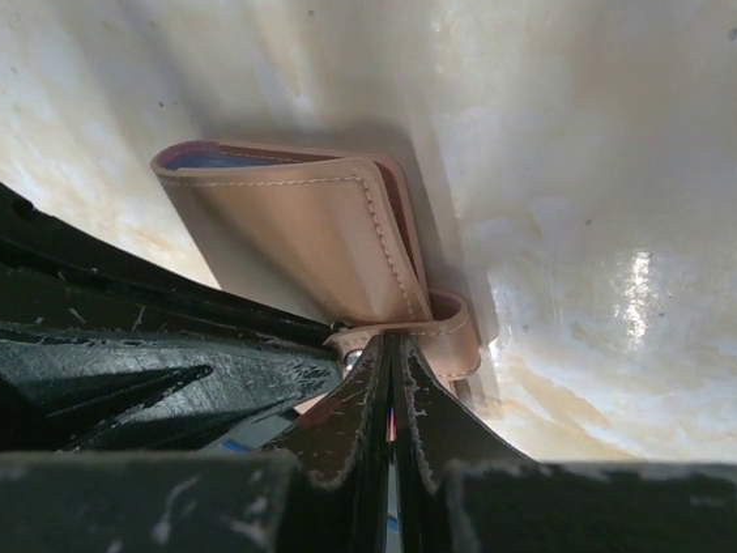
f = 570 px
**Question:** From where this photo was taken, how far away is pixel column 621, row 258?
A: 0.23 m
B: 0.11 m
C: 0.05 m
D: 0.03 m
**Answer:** B

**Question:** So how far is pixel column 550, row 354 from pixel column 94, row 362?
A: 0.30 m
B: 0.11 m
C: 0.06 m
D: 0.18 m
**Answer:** B

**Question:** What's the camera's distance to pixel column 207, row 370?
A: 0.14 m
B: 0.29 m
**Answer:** A

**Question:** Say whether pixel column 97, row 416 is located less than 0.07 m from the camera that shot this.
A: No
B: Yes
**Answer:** A

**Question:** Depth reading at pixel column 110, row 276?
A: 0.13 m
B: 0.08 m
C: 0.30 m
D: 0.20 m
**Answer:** A

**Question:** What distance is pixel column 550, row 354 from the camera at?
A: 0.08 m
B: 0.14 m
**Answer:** B

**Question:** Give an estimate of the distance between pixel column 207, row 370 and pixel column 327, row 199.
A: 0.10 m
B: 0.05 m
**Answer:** B

